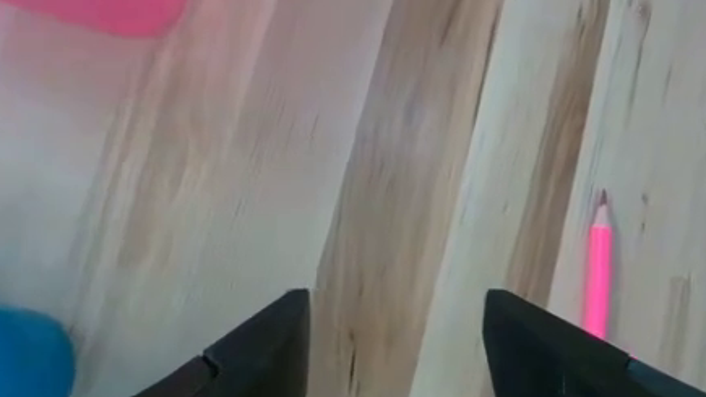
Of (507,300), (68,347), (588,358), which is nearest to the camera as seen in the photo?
(588,358)

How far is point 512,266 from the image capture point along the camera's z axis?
0.659 ft

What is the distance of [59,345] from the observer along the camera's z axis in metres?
0.166

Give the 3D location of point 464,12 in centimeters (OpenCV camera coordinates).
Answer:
(4.6, -7.6, 21.8)

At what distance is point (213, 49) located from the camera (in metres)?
0.205

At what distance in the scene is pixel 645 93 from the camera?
21.9cm

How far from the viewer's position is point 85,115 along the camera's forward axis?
0.644ft

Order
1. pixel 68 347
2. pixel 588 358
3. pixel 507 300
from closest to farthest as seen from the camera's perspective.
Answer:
1. pixel 588 358
2. pixel 507 300
3. pixel 68 347

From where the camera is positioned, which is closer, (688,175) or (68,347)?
(68,347)

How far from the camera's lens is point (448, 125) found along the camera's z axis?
0.209m

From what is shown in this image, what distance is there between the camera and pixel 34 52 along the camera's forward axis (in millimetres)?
199

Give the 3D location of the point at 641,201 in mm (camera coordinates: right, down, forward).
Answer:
(117, 1, 210)

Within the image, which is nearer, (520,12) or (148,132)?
(148,132)

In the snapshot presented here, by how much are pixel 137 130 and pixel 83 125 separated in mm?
19

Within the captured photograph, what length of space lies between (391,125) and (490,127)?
40 millimetres

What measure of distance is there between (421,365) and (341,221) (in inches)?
2.41

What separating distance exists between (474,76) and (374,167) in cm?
5.6

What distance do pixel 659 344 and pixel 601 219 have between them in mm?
54

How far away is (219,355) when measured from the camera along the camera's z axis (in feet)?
0.241

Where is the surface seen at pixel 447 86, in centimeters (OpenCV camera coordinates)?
(3.8, -4.4, 21.2)

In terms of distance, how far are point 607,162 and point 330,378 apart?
0.139 meters

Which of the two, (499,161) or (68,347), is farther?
(499,161)

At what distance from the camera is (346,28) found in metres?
0.212
